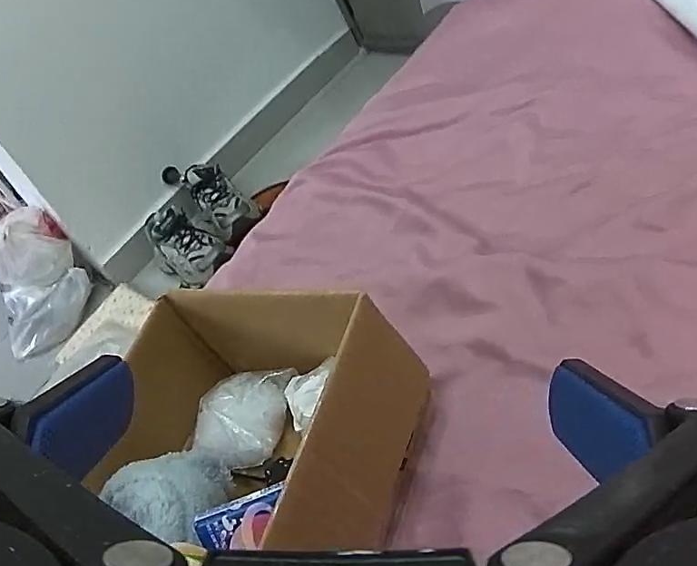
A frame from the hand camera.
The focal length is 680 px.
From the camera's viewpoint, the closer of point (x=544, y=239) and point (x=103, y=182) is point (x=544, y=239).
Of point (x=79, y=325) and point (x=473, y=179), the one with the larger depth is point (x=79, y=325).
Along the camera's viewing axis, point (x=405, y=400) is 35.2 cm out.
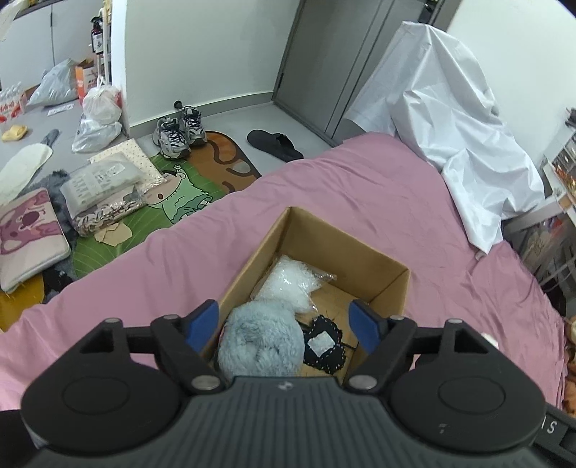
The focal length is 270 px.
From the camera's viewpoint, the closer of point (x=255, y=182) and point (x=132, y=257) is point (x=132, y=257).
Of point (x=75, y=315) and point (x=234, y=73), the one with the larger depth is point (x=234, y=73).
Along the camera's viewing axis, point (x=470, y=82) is 58.6 cm out.
